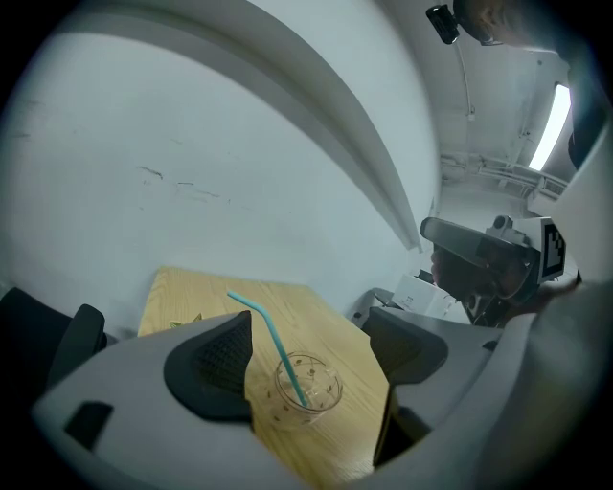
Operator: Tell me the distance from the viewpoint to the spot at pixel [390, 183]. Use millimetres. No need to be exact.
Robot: About 838 mm.
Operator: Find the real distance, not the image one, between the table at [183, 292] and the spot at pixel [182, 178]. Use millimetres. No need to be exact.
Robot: approx 312 mm
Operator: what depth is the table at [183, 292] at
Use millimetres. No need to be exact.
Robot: It's roughly 295 mm from the lens.
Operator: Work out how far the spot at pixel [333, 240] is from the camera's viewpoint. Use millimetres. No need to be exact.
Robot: About 769 mm.
